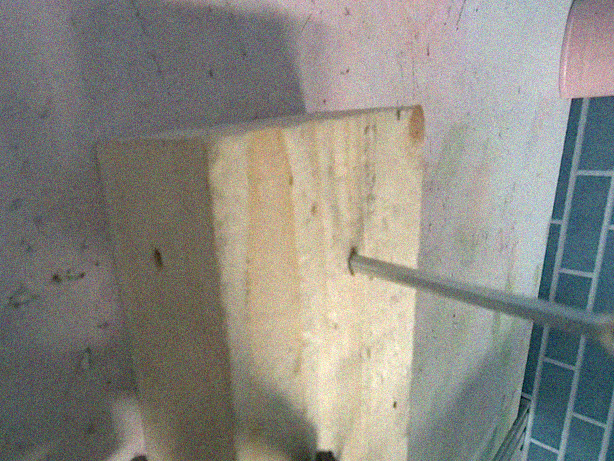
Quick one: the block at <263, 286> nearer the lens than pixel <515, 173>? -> Yes
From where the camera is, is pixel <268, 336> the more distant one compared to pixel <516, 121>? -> No
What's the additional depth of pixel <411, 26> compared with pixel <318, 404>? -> Pixel <411, 26> sits 9.9 cm further back.
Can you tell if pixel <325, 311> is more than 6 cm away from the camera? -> Yes
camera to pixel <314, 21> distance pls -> I'd say 13.5 cm.
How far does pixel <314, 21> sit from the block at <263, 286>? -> 9.6 cm or so.
